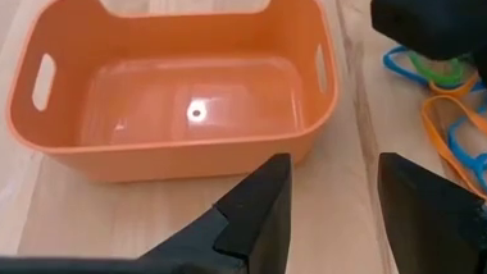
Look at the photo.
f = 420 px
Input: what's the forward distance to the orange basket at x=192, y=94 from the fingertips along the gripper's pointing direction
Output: Approx. 15.4 centimetres.
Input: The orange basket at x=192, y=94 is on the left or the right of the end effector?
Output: left
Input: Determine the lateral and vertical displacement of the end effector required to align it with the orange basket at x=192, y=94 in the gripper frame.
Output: Left by 7.7 centimetres, then down by 2.7 centimetres.
